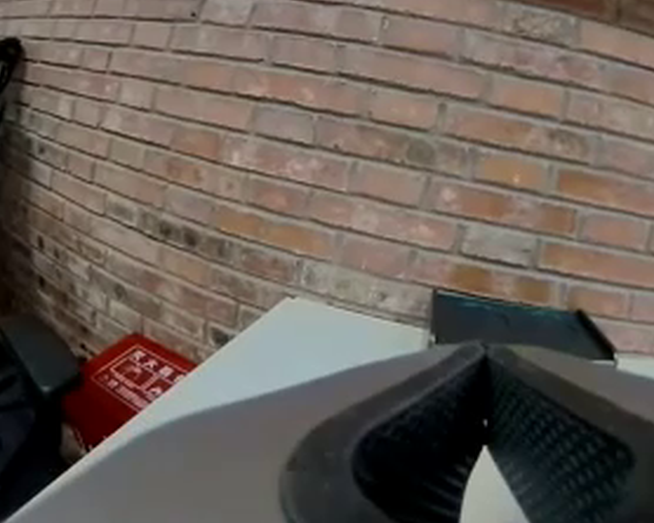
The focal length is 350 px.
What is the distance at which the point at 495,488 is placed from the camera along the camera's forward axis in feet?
0.99

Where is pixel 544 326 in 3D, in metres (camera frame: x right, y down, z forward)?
(0.293, 0.107, 0.445)

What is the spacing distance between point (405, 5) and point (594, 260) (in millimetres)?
508

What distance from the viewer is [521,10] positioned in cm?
38.2

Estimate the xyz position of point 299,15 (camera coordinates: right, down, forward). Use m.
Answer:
(-0.075, -0.395, 0.528)

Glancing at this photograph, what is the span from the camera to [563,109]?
40.0cm

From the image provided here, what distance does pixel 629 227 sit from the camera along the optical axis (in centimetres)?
40.6

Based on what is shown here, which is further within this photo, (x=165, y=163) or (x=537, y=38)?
(x=165, y=163)

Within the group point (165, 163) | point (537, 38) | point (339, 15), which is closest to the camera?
point (537, 38)

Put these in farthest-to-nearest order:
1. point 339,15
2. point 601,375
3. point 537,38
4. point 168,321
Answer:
point 168,321 > point 339,15 > point 537,38 > point 601,375

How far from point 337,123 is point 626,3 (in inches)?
20.08

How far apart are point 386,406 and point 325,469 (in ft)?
0.09

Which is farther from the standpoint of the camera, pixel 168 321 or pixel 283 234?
pixel 168 321

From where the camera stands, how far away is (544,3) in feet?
1.19

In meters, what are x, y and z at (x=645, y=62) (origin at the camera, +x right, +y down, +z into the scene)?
(0.453, -0.286, 0.320)

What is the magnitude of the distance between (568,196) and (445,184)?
0.627ft

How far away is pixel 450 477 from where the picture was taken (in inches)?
3.93

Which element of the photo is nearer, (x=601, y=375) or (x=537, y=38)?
(x=601, y=375)

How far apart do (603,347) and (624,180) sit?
0.26 metres

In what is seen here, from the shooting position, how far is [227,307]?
73.5 cm

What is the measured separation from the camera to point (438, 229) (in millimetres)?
529

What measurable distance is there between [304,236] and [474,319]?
306 mm

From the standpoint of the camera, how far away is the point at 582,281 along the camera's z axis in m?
0.46
